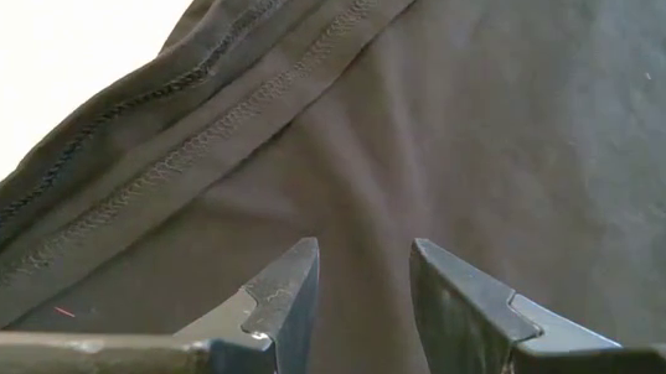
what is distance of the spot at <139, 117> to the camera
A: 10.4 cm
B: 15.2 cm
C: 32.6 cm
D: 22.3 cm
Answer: B
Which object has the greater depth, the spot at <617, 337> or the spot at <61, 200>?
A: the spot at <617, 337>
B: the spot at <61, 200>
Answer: A
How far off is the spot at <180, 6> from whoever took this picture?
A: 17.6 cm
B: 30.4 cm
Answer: A
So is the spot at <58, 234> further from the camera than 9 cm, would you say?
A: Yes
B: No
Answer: A
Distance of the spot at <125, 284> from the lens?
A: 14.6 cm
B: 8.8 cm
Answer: A
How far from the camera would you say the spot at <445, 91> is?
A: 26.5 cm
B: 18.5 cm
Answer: B
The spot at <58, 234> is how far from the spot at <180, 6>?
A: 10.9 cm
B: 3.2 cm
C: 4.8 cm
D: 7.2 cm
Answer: A
